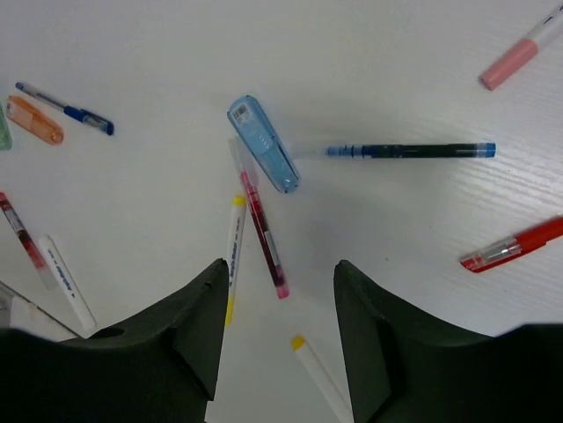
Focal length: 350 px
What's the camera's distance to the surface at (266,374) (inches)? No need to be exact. Somewhere near 12in.
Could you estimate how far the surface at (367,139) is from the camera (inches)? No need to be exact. 10in, roughly.
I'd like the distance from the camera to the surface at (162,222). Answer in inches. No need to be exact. The camera is 13in from the surface at (162,222).
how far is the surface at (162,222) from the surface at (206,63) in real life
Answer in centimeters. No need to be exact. Close to 15cm.
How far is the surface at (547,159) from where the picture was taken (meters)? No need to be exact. About 0.21m.
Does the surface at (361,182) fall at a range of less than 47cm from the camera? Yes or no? Yes
